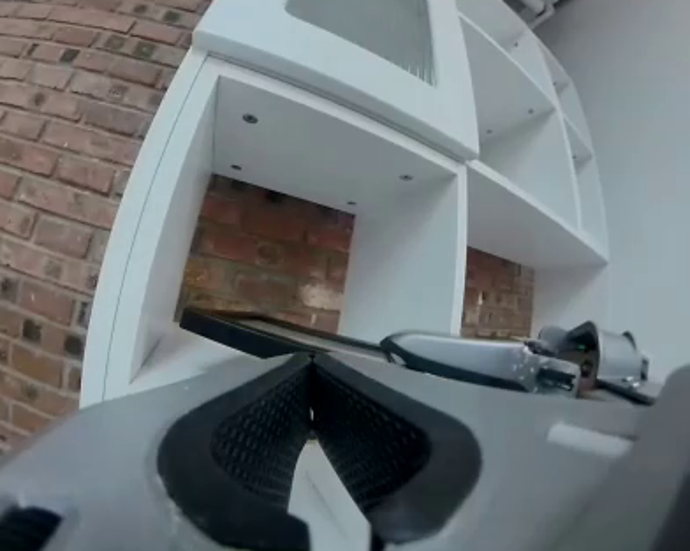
Q1. Distance of the shelf seen at (273, 159) from the lens? Answer in centimeters. Number only.
A1. 28.8

Q2. Is the spot at pixel (534, 367) or is the spot at pixel (527, 66) the farther one from the camera?
A2. spot at pixel (527, 66)

